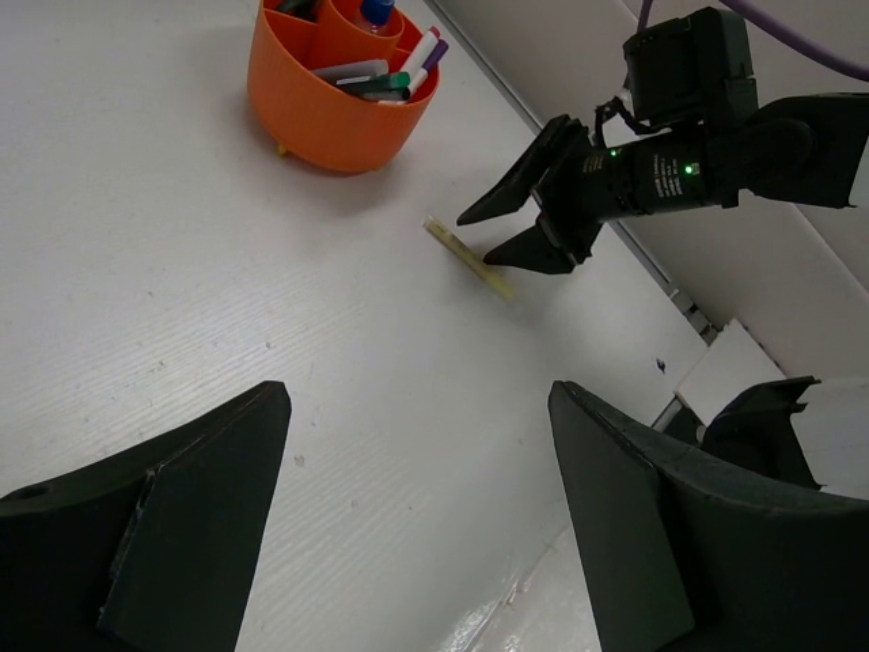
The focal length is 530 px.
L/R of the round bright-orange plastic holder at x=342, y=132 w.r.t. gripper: left
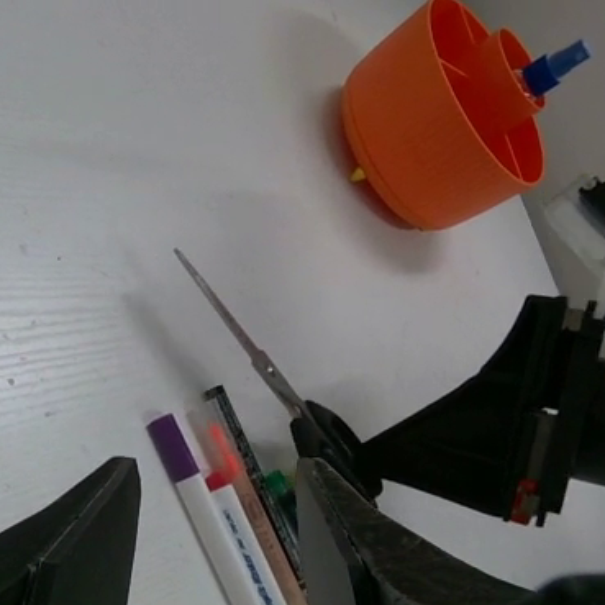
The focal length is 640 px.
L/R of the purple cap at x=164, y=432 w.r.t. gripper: left
